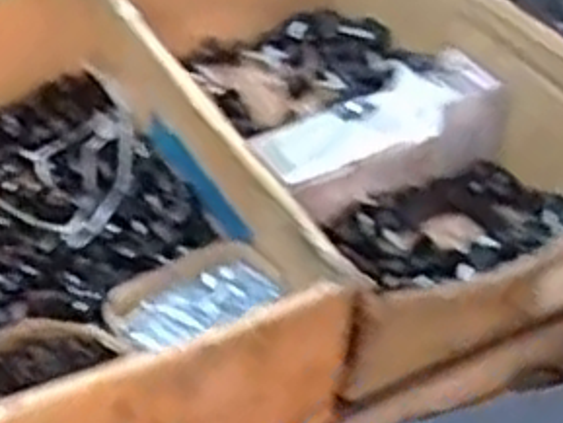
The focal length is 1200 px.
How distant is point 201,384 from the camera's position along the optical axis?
3.023ft

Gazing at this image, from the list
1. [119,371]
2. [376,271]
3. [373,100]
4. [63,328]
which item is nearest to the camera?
[119,371]

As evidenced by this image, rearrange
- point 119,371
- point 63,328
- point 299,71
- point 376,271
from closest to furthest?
point 119,371
point 63,328
point 376,271
point 299,71

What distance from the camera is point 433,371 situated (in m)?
1.084

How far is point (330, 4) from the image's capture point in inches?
57.99

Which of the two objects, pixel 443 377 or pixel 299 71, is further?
pixel 299 71

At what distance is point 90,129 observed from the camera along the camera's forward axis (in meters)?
1.249

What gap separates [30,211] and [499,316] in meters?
0.475

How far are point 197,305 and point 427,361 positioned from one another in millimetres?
210

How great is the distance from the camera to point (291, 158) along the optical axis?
47.04 inches

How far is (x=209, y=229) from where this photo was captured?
1.157 metres

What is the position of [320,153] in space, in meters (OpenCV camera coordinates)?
(0.039, -0.059, 1.214)

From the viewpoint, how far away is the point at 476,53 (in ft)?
4.261

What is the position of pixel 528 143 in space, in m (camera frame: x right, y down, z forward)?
(0.250, -0.069, 1.225)

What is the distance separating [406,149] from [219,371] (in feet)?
1.359

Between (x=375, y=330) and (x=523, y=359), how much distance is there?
17.3 cm

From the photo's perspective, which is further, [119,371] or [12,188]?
[12,188]

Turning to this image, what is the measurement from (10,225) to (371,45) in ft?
1.616

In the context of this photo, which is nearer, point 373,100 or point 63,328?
point 63,328

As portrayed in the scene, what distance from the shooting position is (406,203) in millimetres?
1245

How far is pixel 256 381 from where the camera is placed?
3.127ft

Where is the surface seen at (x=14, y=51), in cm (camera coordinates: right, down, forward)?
(-28.1, -16.8, 125.9)

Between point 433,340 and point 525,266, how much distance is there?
102 mm
